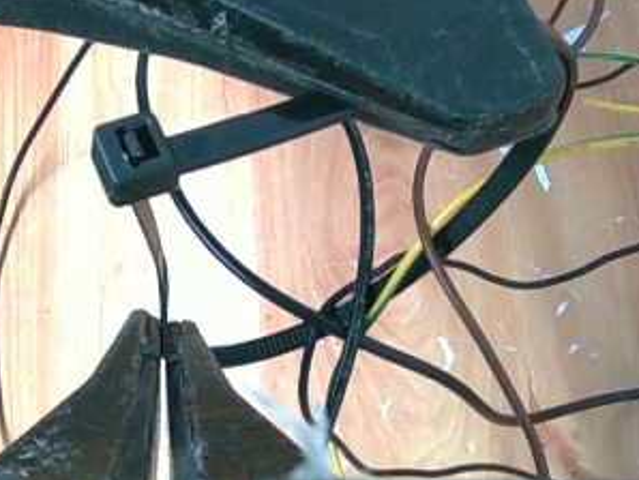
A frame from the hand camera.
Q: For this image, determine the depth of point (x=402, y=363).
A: Depth: 24.8 centimeters.
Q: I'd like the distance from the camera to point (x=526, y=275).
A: 24.6 centimeters, roughly.
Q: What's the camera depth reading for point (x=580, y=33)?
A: Roughly 25.8 centimeters from the viewpoint.
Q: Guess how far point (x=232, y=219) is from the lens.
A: Estimated at 27.5 centimeters.
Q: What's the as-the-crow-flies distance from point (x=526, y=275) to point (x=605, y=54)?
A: The distance is about 6.8 centimeters.
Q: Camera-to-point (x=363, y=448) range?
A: 24.6 centimeters.
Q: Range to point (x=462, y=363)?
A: Its depth is about 24.4 centimeters.
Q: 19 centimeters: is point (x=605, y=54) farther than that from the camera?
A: yes
